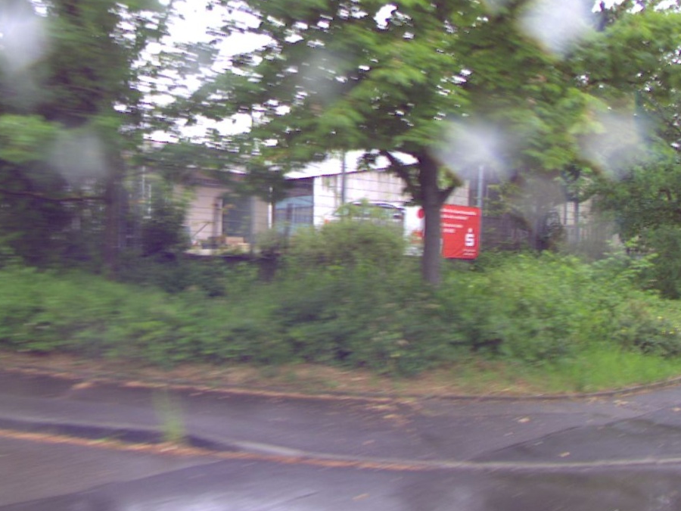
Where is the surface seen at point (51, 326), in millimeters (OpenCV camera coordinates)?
(-3168, 758, 7881)

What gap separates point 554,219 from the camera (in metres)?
22.1

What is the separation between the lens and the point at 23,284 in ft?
27.1

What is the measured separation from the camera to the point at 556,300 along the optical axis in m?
12.6

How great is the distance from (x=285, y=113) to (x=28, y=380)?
4.08 metres

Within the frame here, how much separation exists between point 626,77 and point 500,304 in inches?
119

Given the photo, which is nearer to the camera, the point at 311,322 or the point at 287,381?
the point at 287,381

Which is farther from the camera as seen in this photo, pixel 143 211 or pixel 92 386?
pixel 143 211

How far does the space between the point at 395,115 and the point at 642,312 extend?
533 centimetres

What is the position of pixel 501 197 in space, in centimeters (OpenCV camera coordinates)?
(408, -144, 2119)

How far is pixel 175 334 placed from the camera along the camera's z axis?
320 inches

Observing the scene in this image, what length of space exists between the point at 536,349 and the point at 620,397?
1.25 meters

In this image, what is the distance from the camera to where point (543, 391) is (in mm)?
8901

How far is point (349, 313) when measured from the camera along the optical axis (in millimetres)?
9133

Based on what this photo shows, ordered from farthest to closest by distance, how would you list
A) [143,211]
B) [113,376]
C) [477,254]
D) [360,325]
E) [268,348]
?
1. [477,254]
2. [143,211]
3. [360,325]
4. [268,348]
5. [113,376]

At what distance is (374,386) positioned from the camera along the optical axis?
8.30 metres

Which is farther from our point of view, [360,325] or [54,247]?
[54,247]

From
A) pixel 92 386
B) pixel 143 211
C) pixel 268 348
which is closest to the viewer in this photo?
pixel 92 386

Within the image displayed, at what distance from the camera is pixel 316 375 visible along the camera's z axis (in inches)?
325

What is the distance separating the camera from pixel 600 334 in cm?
1253

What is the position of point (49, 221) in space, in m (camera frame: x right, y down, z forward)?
(-4.34, -0.50, 10.74)

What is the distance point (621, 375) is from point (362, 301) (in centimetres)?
339

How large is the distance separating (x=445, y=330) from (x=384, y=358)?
156 centimetres
